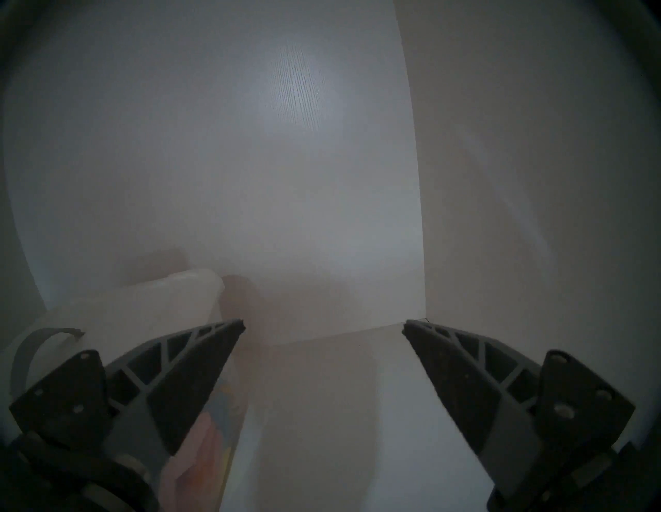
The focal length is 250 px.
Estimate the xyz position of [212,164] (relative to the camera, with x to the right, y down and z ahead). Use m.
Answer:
(-0.207, -0.159, 0.436)

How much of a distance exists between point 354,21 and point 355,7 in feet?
0.090

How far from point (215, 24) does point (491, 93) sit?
44.6 centimetres

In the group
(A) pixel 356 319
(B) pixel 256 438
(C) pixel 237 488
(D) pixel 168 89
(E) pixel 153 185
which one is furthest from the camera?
(A) pixel 356 319

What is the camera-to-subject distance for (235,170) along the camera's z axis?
1.451 ft

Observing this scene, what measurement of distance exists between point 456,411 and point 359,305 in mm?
471

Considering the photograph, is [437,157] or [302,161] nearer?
[437,157]

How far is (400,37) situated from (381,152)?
0.205 meters

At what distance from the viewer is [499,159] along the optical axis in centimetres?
24.1

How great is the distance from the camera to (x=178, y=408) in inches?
2.65

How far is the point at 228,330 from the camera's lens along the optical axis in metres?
0.099

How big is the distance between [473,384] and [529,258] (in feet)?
0.736

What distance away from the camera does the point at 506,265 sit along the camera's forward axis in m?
0.263

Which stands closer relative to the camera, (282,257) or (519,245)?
(519,245)

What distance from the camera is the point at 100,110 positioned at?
385 millimetres

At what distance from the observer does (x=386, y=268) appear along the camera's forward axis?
20.32 inches

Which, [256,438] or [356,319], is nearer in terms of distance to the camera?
[256,438]

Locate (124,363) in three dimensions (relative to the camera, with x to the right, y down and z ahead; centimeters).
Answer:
(-5.8, 3.2, 6.2)

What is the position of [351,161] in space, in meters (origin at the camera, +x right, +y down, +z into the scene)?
(0.044, -0.164, 0.446)

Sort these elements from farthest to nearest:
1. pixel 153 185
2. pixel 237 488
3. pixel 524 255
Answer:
pixel 153 185 → pixel 237 488 → pixel 524 255

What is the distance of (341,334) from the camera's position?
0.562m

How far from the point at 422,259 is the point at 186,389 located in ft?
1.658

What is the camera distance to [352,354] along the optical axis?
49.4 centimetres
